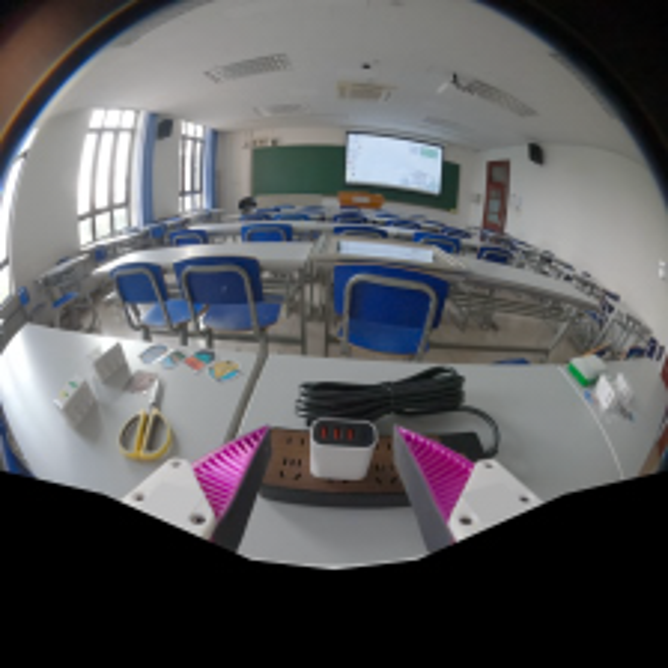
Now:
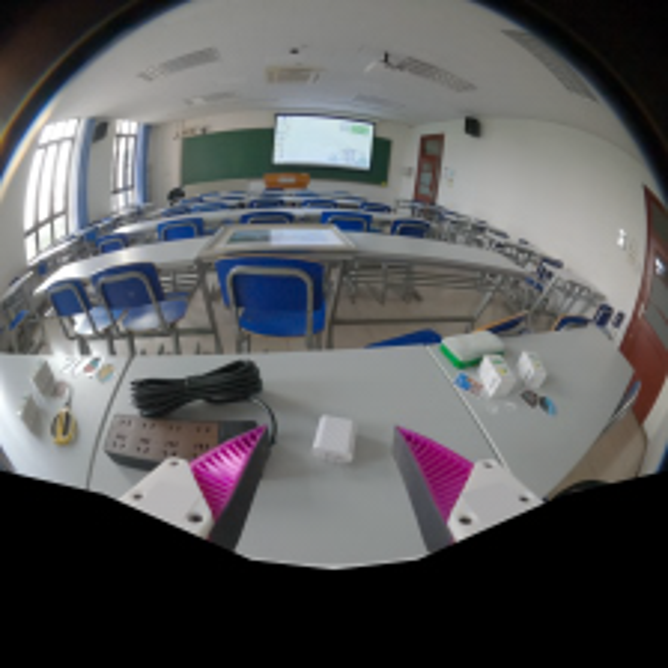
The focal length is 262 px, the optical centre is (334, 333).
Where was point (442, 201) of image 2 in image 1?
[511, 230]
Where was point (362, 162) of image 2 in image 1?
[432, 186]
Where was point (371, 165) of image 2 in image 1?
[440, 190]
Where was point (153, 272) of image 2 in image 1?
[255, 269]
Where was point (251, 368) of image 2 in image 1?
[455, 375]
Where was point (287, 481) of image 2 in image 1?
hidden
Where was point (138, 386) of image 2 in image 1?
[312, 390]
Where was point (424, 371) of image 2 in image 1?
[564, 388]
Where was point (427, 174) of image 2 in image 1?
[496, 201]
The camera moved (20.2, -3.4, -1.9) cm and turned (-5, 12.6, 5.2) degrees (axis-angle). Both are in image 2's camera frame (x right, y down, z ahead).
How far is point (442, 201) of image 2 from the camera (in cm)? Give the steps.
In image 1: (511, 230)
Lens distortion: too large to triangulate
Depth by eye ~ 491.4 cm
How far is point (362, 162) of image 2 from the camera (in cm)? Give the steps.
In image 1: (432, 186)
Lens distortion: too large to triangulate
Depth by eye ~ 567.5 cm
